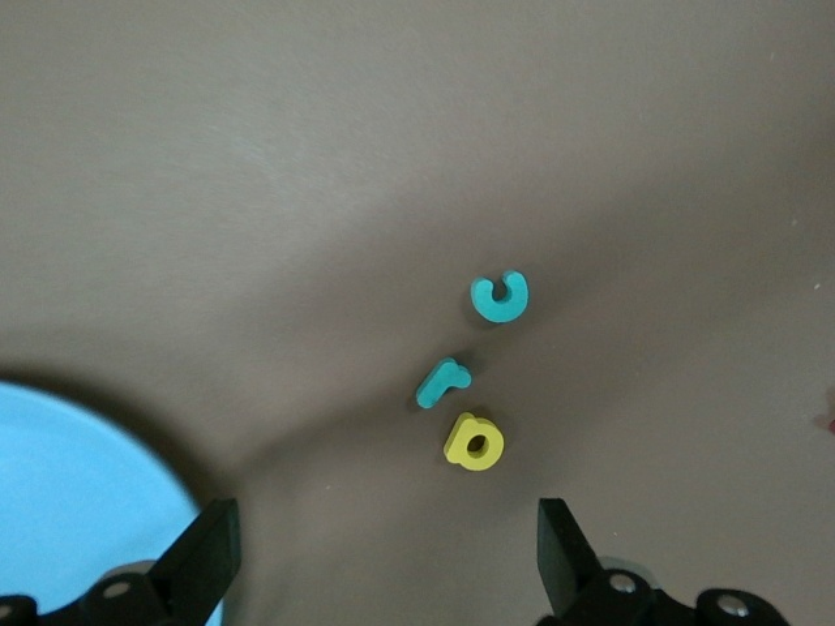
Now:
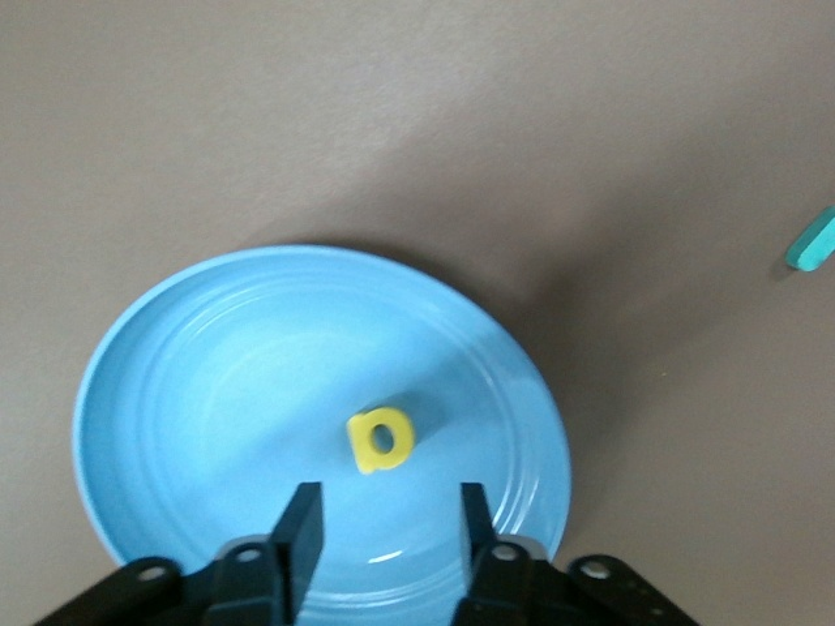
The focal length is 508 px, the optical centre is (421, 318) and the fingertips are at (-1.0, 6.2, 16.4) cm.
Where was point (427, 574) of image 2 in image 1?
out of view
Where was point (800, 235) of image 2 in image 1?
[424, 379]
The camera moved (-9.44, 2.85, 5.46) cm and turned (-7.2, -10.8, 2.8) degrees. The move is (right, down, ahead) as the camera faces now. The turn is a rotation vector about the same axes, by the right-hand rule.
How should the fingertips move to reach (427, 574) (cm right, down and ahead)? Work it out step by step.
Match in image 1: out of view, so can't triangulate
Depth by eye ~ 22.9 cm
Right of the camera = (x - centre x) * depth / focal length = (427 - 421) * 22.9 / 508 = 0.3 cm
Down from the camera = (y - centre y) * depth / focal length = (574 - 318) * 22.9 / 508 = 11.5 cm
Offset = (right, down, depth) - fingertips = (0.3, 11.5, 22.9) - (-1.0, 6.2, 16.4) = (1.3, 5.3, 6.5) cm
Would closing now pinch that exact spot? no
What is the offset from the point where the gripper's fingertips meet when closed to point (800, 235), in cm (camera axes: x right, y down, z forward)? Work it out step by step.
Match in image 1: (424, 379)
Lens distortion: small
Corrected for the turn = (424, 379) rotated by (7.2, 10.8, -2.8) degrees = (522, 313)
Parallax in x = 522 - 800 = -278 px
Pixels from centre = 522 - 421 = 101 px
Depth = (focal length * move right - pixels from centre * move ahead) / parallax = (508 * (-9.44) - 101 * 5.46) / (-278) = (-4795.52 - 551.46) / (-278) = -5346.98 / (-278) = 19.2 cm
Right of the camera ~ 14.5 cm
Down from the camera ~ -3.2 cm
Offset = (right, down, depth) - fingertips = (14.5, -3.2, 19.2) - (-1.0, 6.2, 16.4) = (15.5, -9.4, 2.8) cm
Would closing now pinch that exact spot? no
